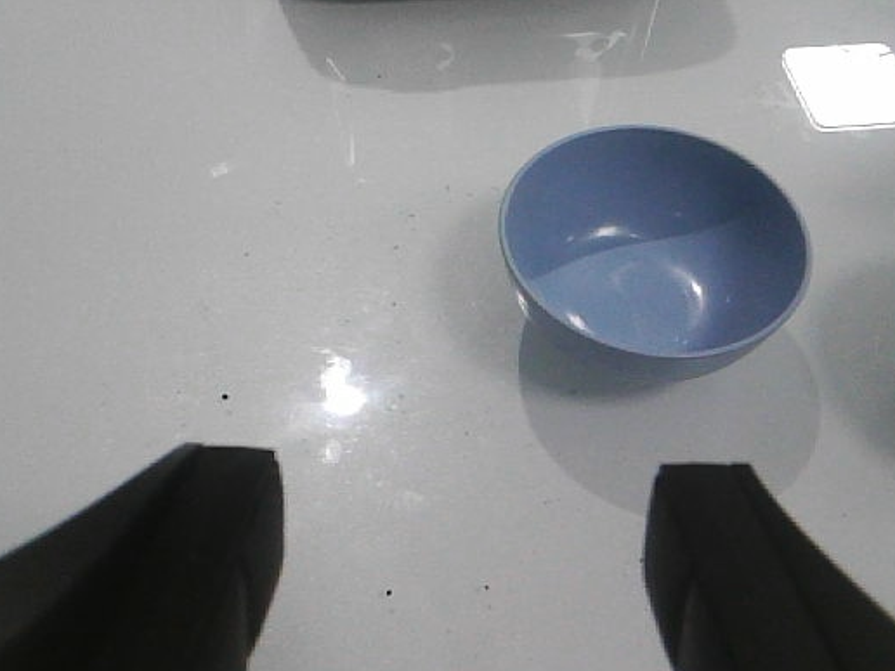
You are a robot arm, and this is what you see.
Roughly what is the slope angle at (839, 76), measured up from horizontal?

Around 0°.

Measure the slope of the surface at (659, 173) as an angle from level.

Around 65°.

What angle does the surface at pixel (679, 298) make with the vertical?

Around 88°.

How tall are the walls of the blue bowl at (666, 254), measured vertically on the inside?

Around 5.3 cm.

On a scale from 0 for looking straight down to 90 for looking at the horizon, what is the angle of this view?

Around 35°.

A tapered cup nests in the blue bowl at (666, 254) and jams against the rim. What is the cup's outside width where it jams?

Around 13.0 cm.

